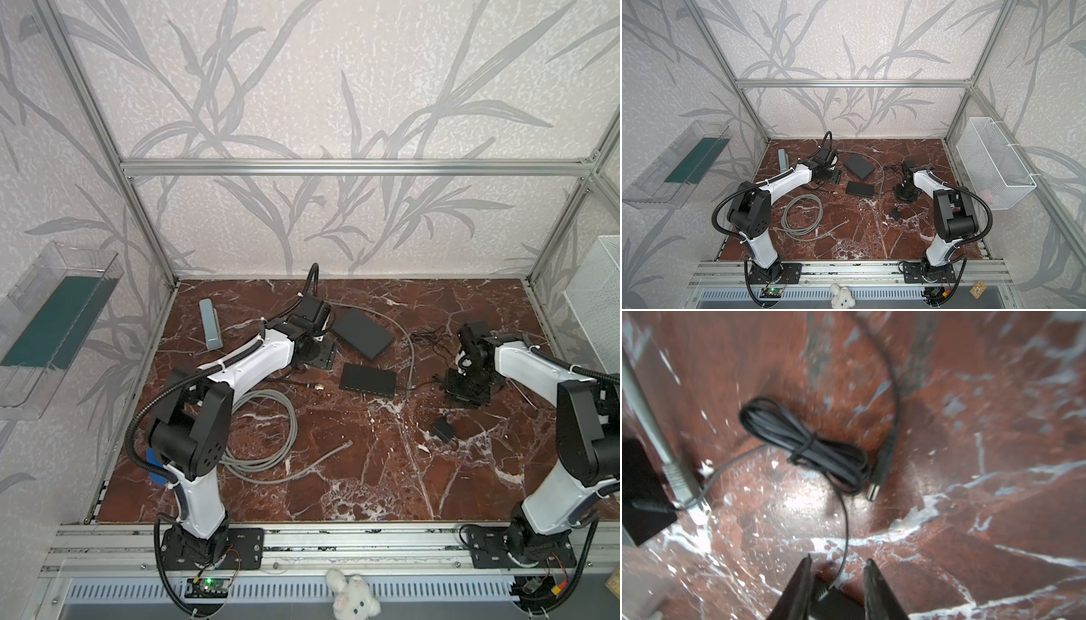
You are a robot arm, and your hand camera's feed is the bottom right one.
Could you estimate how far the adapter at 835,602 is from the fingertips of the gripper (cm)?
Answer: 3.0
